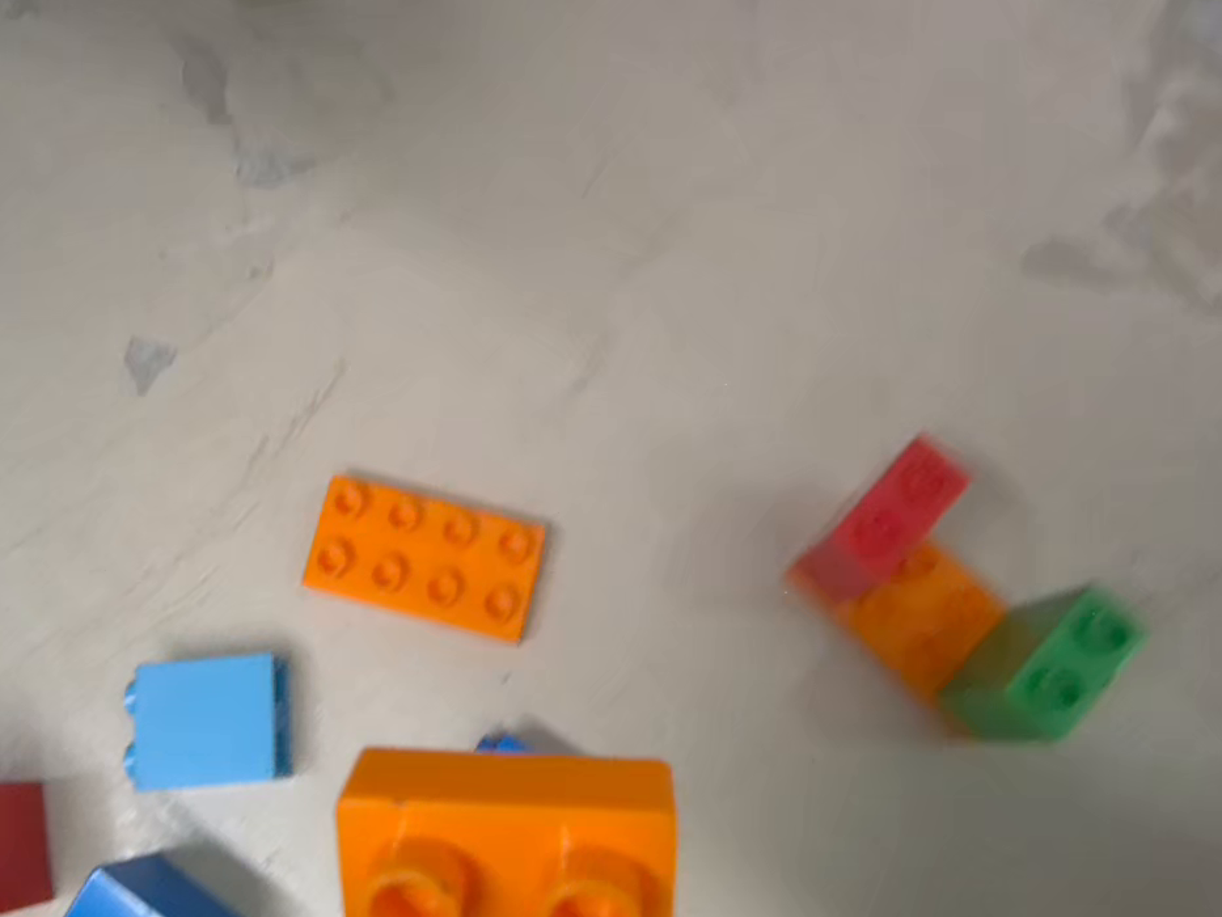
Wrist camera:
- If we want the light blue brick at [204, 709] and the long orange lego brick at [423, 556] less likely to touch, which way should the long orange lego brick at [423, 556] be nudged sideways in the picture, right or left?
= right
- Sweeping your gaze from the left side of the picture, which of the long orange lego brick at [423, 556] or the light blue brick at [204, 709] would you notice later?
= the long orange lego brick
